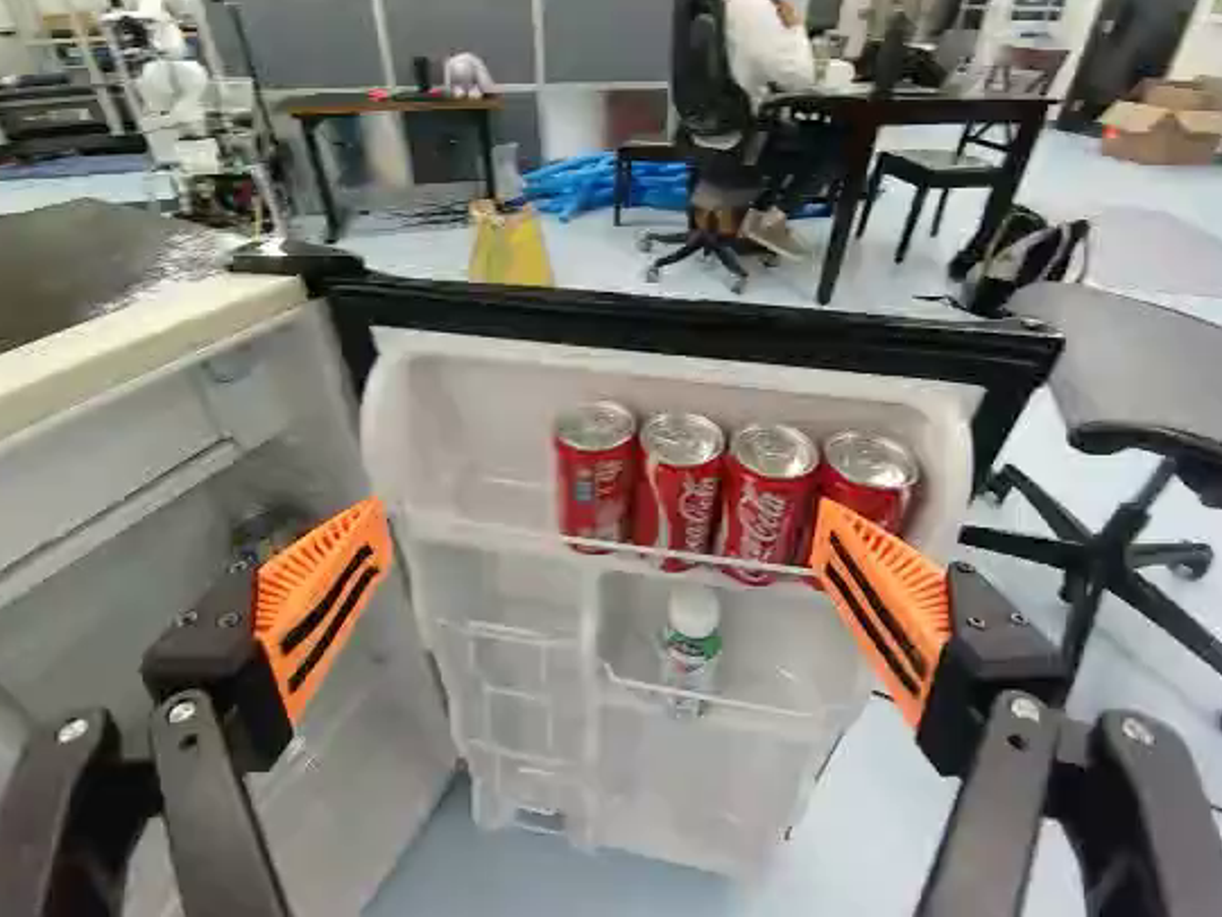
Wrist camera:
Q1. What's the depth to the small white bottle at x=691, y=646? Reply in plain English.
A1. The camera is 0.436 m from the small white bottle at x=691, y=646.

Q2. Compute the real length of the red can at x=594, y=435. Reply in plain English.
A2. About 0.093 m, I think.

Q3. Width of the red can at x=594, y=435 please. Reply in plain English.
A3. I'd say 0.050 m.

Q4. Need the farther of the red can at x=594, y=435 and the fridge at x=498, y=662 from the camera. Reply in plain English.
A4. The fridge, I'd say.

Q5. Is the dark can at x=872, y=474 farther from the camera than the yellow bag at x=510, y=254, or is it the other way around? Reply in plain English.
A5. The yellow bag lies farther out.

